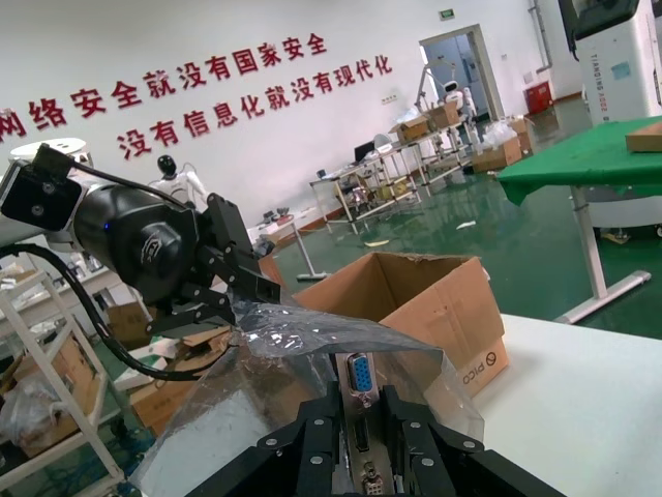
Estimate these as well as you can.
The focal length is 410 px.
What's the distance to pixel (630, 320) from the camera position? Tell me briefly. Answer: Somewhere near 164 cm.
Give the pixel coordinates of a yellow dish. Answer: There isn't a yellow dish in this view.
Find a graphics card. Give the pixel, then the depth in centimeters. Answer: (361, 386), 15 cm
